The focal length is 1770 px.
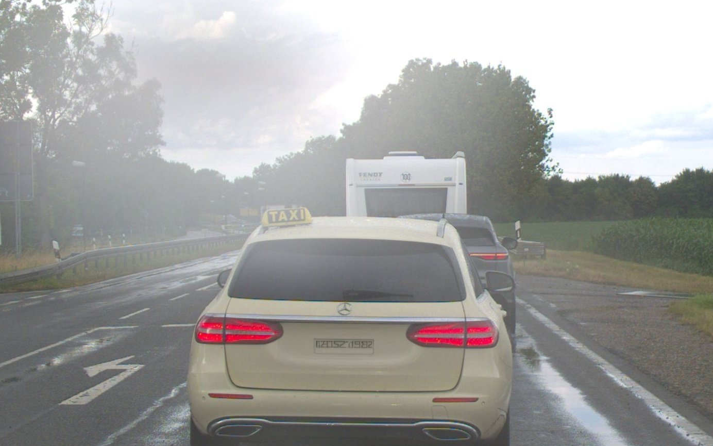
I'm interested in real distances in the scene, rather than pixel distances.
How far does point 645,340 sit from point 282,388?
1332cm

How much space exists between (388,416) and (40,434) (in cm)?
384

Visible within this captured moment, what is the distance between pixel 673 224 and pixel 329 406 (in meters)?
64.2

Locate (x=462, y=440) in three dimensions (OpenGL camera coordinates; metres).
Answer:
(0.55, -1.11, -9.09)

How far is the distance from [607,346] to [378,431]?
1152 centimetres

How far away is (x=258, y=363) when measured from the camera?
9198mm

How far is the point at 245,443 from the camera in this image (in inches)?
360

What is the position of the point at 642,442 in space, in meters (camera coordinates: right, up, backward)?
(1.90, -1.45, -11.72)

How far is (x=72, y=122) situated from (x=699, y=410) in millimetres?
59194

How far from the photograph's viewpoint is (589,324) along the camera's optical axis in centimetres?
2463

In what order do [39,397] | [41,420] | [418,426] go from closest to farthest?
[418,426] → [41,420] → [39,397]

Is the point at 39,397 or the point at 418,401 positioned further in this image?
the point at 39,397

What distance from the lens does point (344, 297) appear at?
30.1 feet

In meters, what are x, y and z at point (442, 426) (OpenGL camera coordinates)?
(0.44, -1.04, -9.07)

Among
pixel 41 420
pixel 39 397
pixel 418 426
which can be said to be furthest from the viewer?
pixel 39 397

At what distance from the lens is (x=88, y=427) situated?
1253 cm

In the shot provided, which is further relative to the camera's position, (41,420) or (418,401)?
(41,420)

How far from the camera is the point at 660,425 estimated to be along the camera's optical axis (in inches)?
499

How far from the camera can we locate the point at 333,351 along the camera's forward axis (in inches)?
363

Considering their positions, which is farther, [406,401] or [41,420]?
[41,420]

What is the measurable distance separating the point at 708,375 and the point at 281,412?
362 inches

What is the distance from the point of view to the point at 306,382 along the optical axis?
9.17 m

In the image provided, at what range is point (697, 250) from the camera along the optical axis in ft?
203
